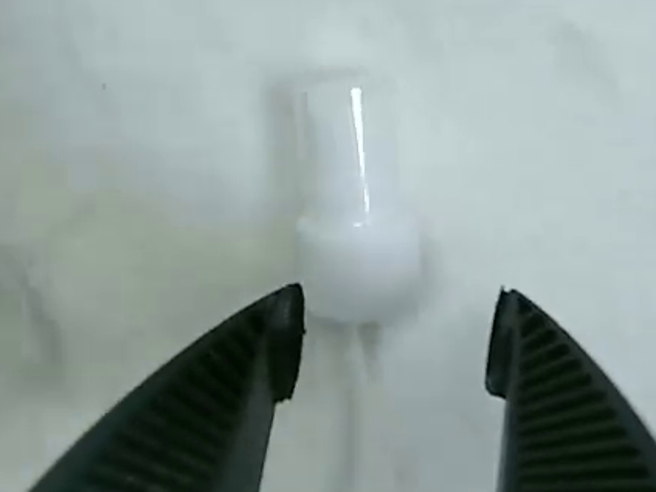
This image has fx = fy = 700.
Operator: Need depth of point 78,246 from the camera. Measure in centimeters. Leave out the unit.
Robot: 15.0
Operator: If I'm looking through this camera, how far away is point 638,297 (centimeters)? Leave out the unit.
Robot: 14.5
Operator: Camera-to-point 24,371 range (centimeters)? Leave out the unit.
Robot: 16.4
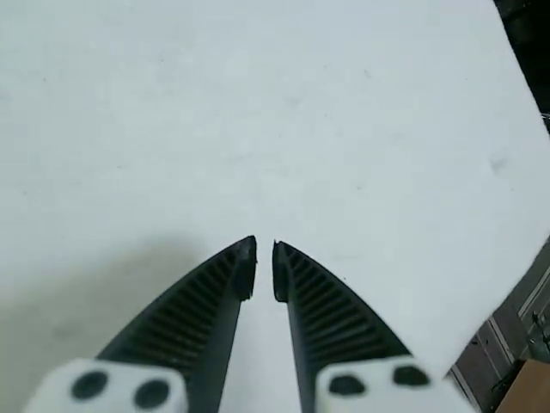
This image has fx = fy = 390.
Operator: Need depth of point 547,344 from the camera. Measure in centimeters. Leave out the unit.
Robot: 156.6
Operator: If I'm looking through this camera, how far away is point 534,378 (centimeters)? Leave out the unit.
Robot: 141.2
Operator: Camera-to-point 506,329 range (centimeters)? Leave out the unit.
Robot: 144.4
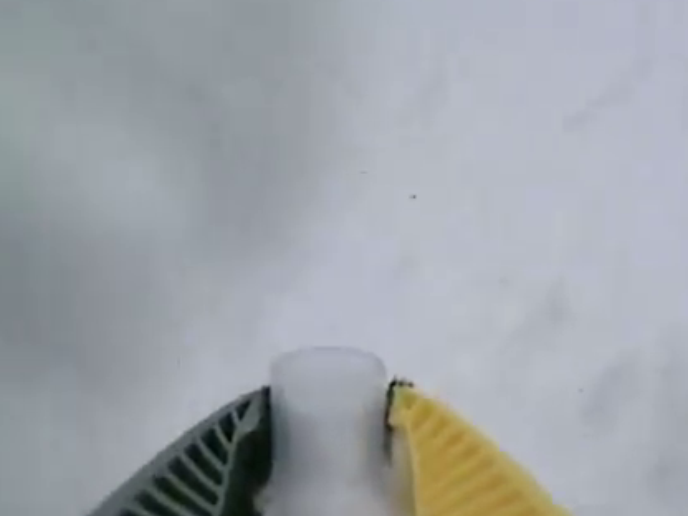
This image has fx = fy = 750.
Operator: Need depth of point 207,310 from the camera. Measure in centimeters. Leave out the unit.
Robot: 15.9
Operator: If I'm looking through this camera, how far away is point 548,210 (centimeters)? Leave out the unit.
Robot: 15.0
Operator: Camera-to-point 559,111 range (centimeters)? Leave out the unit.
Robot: 14.0
